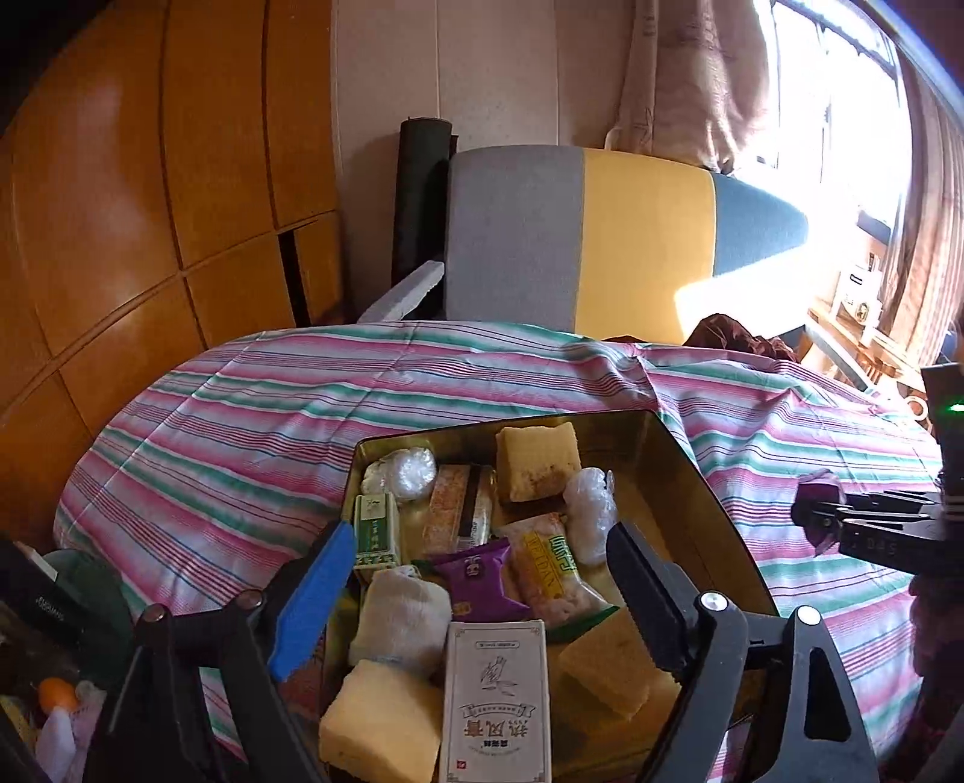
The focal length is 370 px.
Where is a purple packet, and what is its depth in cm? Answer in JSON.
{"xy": [479, 582], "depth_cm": 22.1}
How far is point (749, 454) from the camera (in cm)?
33.0
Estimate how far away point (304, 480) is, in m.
0.339
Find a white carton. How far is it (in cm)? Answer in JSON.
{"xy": [497, 705], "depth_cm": 14.1}
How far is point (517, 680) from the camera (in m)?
0.151
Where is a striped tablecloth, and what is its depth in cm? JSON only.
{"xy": [253, 422], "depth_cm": 41.6}
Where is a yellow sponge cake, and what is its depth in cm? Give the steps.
Location: (537, 461)
Edge pixels: (496, 468), (580, 460)
Apparent size = √((580 - 496)² + (468 - 460)²) = 84 px
Physical size ≈ 7.3 cm
Depth = focal length × physical size / apparent size = 370 × 7.3 / 84 = 32.2 cm
